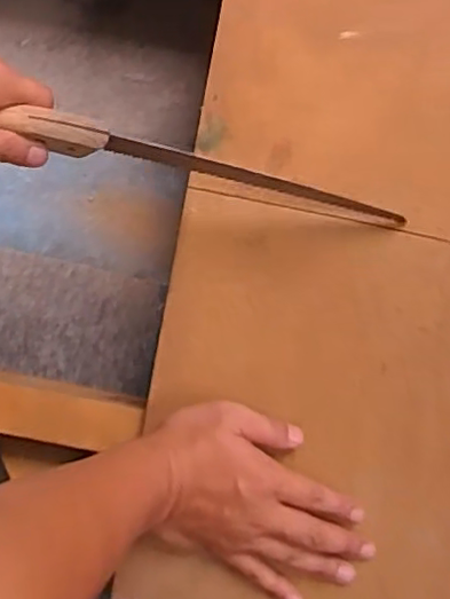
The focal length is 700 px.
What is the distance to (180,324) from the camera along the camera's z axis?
57.8cm

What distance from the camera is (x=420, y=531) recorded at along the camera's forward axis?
0.597 meters

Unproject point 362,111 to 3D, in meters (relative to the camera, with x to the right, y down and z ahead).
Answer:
(0.117, -0.161, 0.589)

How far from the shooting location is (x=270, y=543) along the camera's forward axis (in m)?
0.553

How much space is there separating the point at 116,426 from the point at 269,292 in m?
0.163

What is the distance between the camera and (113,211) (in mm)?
771

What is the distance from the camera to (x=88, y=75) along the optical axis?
0.790 m

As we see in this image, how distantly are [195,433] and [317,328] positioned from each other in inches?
5.14

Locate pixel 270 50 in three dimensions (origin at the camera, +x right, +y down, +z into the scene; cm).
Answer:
(4.0, -21.7, 59.0)

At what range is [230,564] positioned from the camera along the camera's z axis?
0.566 metres

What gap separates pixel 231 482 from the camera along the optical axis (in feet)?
1.755

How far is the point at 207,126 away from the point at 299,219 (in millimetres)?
110

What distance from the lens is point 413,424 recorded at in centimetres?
59.5

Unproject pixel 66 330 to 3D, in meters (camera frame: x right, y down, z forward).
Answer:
(-0.171, 0.030, 0.765)

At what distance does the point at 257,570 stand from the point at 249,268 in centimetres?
22.4

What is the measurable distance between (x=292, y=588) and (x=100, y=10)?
2.034ft

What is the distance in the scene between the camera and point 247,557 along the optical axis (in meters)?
0.567
